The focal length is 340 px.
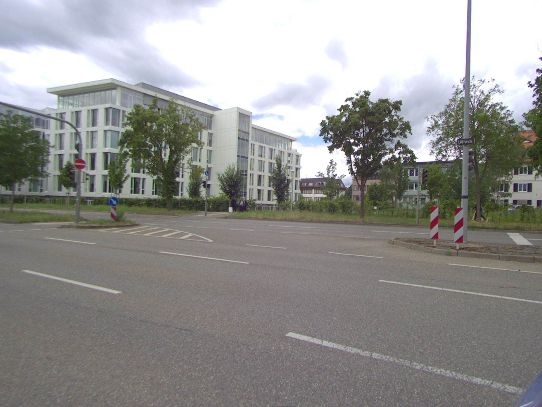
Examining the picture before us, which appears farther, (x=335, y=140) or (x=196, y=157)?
(x=196, y=157)

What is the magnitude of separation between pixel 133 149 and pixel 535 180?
67804 mm

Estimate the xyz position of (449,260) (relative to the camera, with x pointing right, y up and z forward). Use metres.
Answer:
(4.47, -1.38, 8.22)

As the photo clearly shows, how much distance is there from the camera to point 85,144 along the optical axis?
189 feet

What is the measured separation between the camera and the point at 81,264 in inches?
294

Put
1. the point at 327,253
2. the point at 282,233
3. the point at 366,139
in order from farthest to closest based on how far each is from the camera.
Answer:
the point at 366,139
the point at 282,233
the point at 327,253

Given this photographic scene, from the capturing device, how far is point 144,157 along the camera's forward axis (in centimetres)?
3479

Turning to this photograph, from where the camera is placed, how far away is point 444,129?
18588mm

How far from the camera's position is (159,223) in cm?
2027

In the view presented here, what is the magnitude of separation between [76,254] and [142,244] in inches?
89.0

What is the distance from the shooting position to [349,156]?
76.1ft

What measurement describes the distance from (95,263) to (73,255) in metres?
1.33

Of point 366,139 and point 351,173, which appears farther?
point 351,173

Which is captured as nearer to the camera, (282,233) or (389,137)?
(282,233)

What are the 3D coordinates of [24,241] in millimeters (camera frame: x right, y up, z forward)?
(-7797, -1154, 11067)

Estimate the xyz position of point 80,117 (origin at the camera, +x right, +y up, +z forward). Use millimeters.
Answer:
(-32265, 14025, 58438)

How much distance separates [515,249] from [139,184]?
58.7 meters

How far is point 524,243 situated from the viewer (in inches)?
426

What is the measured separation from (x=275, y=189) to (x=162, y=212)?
14769mm

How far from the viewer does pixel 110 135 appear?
182ft

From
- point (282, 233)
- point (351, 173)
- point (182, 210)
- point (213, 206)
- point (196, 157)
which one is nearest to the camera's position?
point (282, 233)

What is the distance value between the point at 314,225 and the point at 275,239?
7.75 m

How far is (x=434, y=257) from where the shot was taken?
8.76 meters
